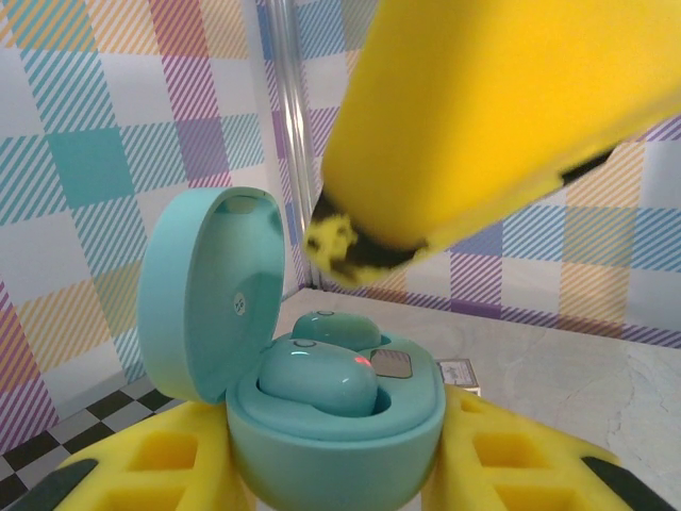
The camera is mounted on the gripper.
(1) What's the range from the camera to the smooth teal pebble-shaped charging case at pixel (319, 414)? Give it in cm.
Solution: ~6.1 centimetres
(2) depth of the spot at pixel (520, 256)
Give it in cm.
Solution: ~67.2 centimetres
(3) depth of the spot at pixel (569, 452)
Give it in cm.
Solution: ~6.1 centimetres
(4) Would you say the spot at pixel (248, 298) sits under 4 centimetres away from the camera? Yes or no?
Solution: No
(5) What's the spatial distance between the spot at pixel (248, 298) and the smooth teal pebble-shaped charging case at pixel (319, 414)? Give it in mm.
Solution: ~38 millimetres
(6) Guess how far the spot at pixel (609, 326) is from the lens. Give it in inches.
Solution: ~24.9 inches
